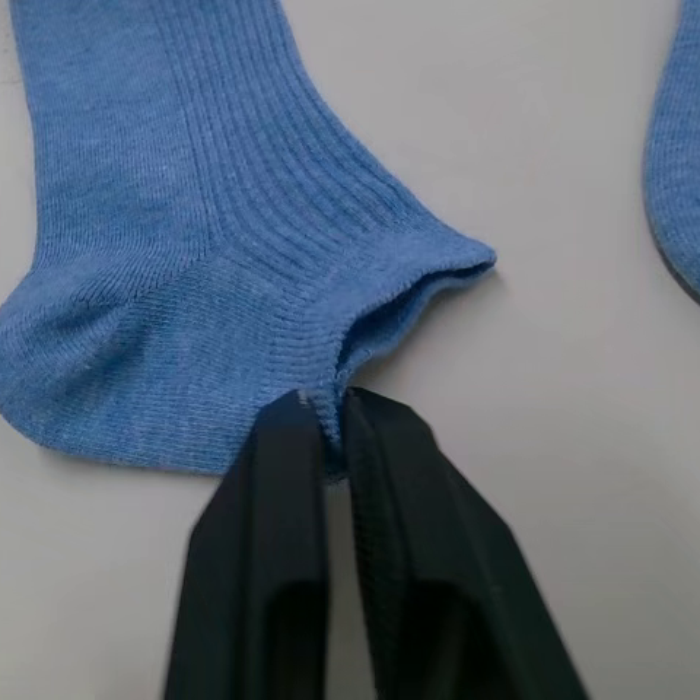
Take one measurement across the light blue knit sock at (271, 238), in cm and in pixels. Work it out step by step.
Physical size ~ 10.0 cm
Endpoints: (39, 217), (493, 260)
Apparent size = sqrt((493 - 39)**2 + (260 - 217)**2) = 456 px
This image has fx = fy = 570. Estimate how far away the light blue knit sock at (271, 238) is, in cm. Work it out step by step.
Distance = focal length * physical size / apparent size = 570 * 10.0 / 456 = 12.5 cm
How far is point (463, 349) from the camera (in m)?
0.106
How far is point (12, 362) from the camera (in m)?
0.105
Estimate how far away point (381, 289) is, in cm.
10.2
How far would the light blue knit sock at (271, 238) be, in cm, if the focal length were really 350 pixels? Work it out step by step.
Distance = focal length * physical size / apparent size = 350 * 10.0 / 456 = 7.7 cm
